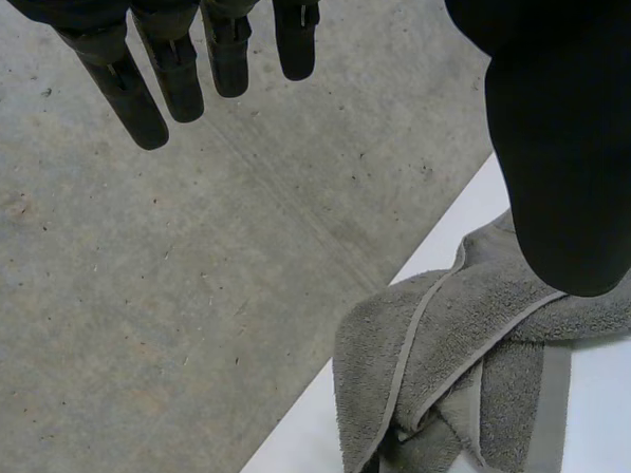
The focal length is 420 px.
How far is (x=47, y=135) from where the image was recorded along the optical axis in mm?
473

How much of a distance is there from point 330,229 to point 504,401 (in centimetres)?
34.9

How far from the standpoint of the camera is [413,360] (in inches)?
13.35

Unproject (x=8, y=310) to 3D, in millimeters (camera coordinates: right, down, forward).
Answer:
(-333, 81, 442)

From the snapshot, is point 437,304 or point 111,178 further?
point 111,178

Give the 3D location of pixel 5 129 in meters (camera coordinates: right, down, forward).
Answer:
(-0.346, -0.120, 0.457)

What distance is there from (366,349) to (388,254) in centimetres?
28.8

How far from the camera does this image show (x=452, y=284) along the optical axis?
369 millimetres

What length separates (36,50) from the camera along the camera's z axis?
47.8 centimetres

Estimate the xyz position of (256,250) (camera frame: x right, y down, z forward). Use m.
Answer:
(-0.080, 0.019, 0.558)

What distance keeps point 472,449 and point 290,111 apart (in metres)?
0.475

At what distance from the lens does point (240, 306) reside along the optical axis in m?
0.543

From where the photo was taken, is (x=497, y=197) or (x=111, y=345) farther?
(x=497, y=197)

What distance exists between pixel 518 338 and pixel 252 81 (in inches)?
18.17

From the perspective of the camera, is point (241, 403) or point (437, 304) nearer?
point (437, 304)

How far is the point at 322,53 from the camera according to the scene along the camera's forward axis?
62.8 cm

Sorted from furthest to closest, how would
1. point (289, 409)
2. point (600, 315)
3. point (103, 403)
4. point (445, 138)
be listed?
point (445, 138)
point (289, 409)
point (103, 403)
point (600, 315)

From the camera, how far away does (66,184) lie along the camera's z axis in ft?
1.560

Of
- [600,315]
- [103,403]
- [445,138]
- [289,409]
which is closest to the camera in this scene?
[600,315]

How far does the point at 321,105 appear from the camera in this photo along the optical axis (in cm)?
61.9

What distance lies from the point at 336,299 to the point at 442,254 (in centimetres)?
16.2

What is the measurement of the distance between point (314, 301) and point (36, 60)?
1.482ft

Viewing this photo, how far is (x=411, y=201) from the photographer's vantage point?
66.8cm
